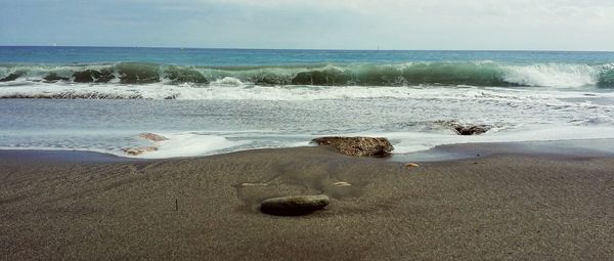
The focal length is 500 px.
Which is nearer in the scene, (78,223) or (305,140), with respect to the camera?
(78,223)

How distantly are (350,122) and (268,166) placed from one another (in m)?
3.80

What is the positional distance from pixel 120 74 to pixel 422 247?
18.9 metres

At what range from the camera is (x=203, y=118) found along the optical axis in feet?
28.7

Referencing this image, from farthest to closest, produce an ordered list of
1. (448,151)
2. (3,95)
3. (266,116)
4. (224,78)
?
1. (224,78)
2. (3,95)
3. (266,116)
4. (448,151)

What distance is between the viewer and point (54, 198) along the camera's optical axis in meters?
3.65

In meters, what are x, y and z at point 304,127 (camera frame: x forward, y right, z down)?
(7.62, -0.04, -0.05)

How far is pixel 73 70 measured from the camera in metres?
19.9

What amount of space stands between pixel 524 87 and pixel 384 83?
5.24m

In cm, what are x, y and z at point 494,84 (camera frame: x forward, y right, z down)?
(2009, 752, -184)

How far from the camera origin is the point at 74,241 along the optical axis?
2.80 metres

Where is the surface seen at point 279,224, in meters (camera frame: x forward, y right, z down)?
(3.03, -0.16, 0.57)

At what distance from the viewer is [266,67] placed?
71.9ft

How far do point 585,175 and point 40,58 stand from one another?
152 feet

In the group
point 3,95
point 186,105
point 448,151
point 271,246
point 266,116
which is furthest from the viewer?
point 3,95

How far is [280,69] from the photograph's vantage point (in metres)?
20.8

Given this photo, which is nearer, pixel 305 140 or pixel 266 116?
pixel 305 140

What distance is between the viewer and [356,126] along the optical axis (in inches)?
305

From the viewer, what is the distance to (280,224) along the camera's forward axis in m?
3.03

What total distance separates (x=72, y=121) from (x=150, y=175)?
487 cm

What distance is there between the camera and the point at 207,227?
300 cm

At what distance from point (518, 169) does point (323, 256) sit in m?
2.72

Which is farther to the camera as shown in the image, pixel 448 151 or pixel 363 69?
pixel 363 69
